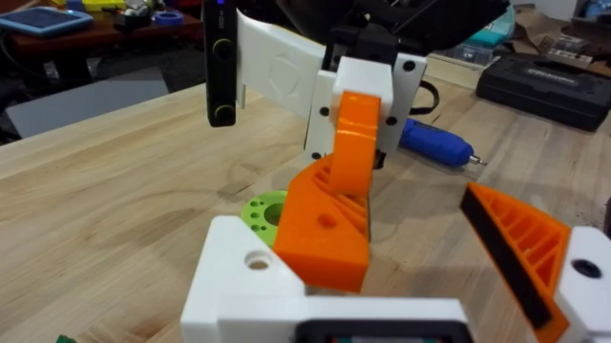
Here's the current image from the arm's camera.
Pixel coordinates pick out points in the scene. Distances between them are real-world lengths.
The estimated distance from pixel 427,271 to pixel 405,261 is 23 millimetres.
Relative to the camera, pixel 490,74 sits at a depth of 721 millimetres.
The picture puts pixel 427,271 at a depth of 361 millimetres.
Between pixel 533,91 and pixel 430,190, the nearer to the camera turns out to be pixel 430,190.
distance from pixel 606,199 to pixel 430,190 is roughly 250 millimetres
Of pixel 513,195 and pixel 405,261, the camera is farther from pixel 513,195.
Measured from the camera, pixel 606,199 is 483 millimetres away.
